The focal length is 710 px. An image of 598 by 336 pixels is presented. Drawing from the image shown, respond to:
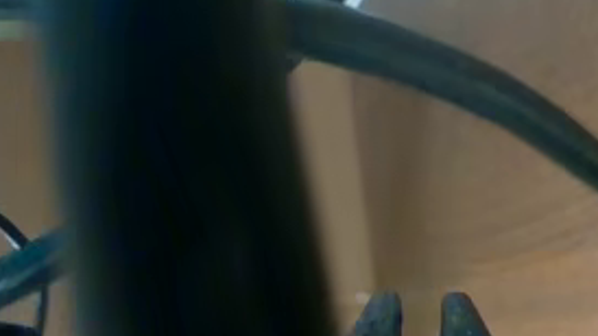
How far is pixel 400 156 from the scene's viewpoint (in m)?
0.913

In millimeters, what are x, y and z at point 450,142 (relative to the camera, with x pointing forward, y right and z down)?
(750, 163, -27)

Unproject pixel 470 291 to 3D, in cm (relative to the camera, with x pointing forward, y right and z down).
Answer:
(73.3, 17.8, 12.7)

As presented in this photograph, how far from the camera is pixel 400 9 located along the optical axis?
88.0 cm

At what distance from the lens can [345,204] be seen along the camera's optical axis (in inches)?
42.93

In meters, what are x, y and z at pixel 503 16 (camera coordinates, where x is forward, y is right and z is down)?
(0.617, 0.185, -0.137)

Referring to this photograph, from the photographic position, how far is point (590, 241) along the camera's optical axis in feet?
1.674

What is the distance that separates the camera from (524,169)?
0.599 meters

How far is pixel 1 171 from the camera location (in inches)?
38.67

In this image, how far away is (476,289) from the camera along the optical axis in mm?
714

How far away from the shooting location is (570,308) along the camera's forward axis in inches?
21.49

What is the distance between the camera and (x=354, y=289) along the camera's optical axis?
3.483ft
